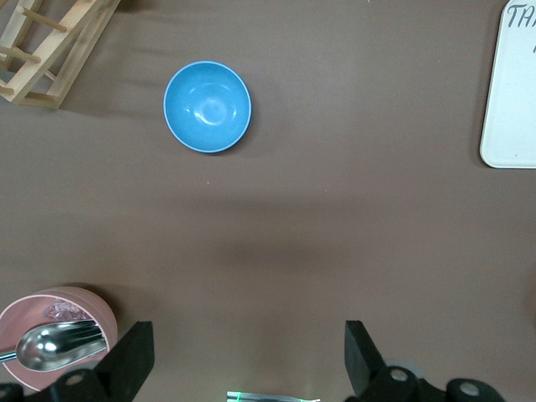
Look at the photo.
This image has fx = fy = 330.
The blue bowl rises 1.9in from the table.
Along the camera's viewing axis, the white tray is 21.1in out.
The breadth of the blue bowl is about 5.3in.
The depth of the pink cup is 23.7in.
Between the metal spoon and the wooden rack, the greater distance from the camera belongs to the metal spoon.
